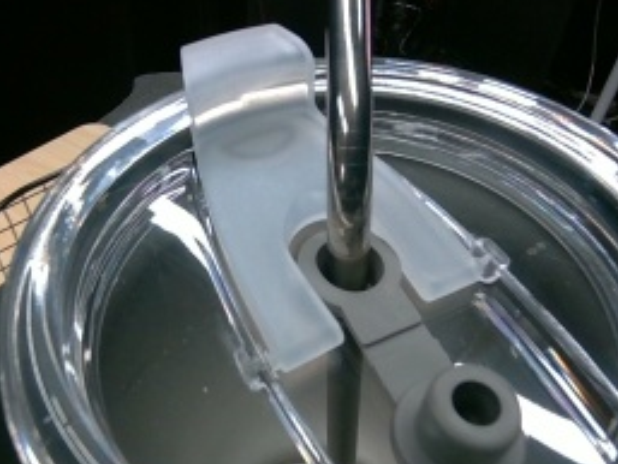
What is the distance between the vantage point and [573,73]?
174.0cm

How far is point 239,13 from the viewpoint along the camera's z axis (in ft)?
5.503

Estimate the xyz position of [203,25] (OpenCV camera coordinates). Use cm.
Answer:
(-33.6, -65.4, 165.3)

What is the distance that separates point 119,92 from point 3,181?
45.03 inches

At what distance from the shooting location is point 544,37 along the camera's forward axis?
1.479 metres

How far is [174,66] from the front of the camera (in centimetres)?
175.1

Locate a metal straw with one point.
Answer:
(349, 114)

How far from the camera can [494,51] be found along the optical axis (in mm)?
1633

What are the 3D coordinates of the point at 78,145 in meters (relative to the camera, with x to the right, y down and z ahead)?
(-0.268, -0.100, 0.597)

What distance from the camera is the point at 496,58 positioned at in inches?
64.40

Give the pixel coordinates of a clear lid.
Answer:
(405, 306)

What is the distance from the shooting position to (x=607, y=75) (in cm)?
169.6

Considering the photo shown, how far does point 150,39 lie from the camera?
1694 mm
